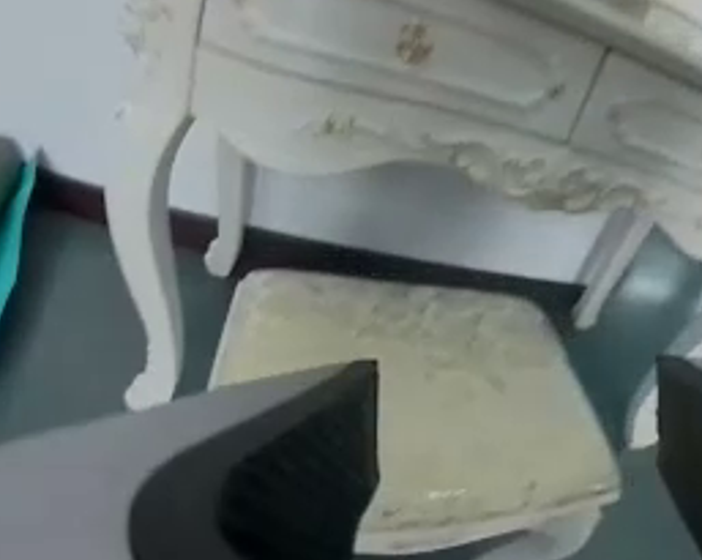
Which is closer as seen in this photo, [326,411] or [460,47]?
[326,411]

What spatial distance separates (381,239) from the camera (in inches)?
40.51

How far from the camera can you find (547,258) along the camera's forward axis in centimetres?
102.6

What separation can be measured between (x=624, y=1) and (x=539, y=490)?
780 mm

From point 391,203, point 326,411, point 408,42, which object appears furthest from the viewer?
point 391,203

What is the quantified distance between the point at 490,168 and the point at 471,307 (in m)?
0.152

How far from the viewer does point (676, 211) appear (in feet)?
1.325

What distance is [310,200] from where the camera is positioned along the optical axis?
0.976m

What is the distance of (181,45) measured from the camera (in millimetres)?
359

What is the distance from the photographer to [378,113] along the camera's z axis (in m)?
0.371

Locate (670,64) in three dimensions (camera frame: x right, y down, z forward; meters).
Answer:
(0.311, -0.212, 0.288)

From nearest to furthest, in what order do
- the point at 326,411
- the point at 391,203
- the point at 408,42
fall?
1. the point at 326,411
2. the point at 408,42
3. the point at 391,203

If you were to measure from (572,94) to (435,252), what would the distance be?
709mm

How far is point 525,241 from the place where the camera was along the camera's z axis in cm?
99.6

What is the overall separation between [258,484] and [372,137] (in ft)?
1.181

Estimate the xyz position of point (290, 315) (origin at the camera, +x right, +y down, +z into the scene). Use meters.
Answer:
(-0.055, 0.033, 0.409)

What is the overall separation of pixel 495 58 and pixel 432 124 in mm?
89

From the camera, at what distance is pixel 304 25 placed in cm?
32.7

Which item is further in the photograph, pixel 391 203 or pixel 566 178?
pixel 391 203

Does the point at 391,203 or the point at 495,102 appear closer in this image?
the point at 495,102

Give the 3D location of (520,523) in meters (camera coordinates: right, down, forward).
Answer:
(0.127, 0.219, 0.331)

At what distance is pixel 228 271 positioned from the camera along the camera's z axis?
106.7 centimetres

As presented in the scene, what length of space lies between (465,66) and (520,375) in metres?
0.301
